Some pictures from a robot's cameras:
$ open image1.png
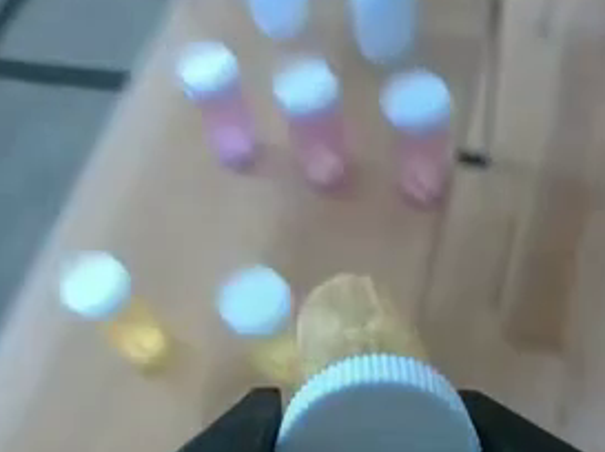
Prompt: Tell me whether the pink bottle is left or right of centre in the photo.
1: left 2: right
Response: 2: right

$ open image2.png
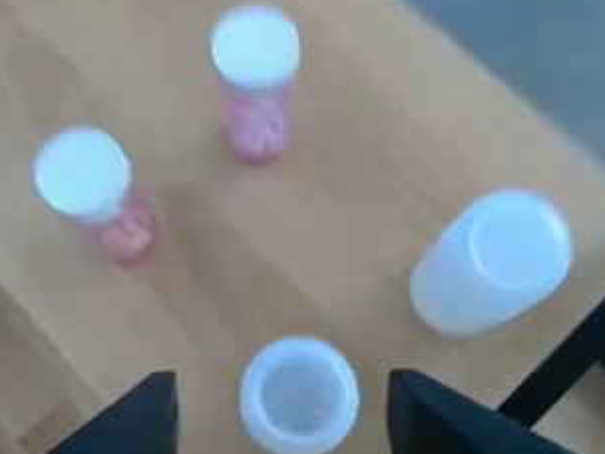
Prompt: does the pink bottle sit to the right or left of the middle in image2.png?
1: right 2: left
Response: 2: left

